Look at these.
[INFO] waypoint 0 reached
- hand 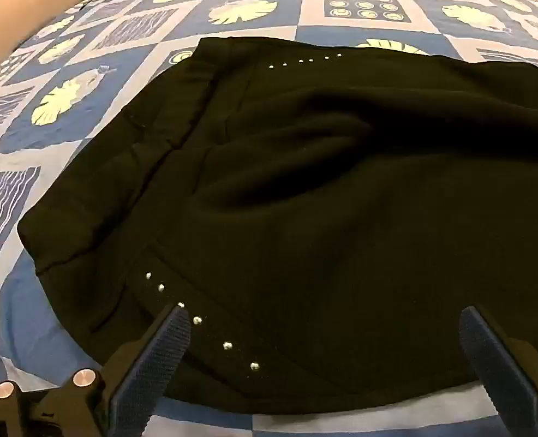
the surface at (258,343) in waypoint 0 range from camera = 16.4 cm
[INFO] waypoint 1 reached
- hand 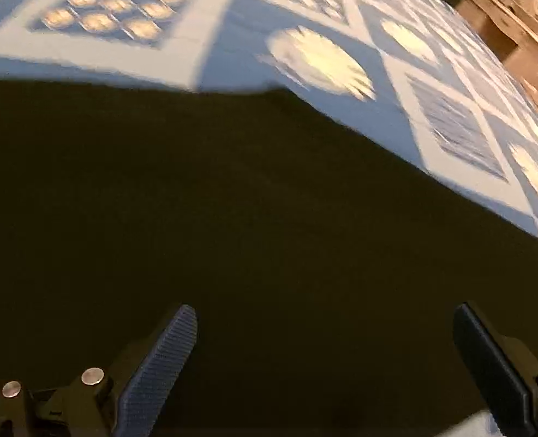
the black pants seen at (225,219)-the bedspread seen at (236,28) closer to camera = the black pants
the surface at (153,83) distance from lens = 23.0 cm
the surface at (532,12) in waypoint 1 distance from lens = 176.6 cm
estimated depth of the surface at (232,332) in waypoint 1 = 15.0 cm
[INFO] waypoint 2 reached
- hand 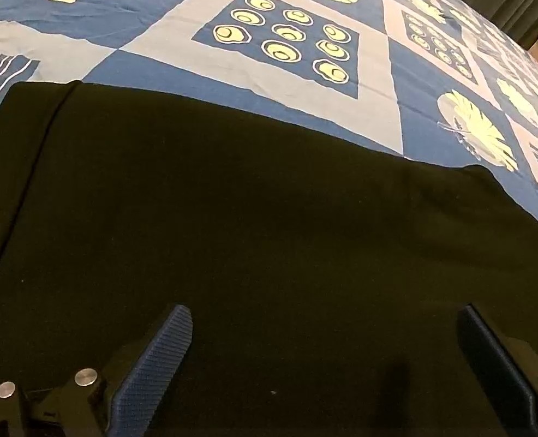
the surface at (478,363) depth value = 8.1 cm
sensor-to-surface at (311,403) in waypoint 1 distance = 14.5 cm
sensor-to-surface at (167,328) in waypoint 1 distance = 9.5 cm
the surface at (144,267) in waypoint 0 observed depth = 19.7 cm
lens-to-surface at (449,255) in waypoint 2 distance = 17.8 cm
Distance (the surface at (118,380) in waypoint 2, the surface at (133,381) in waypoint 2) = 0.4 cm
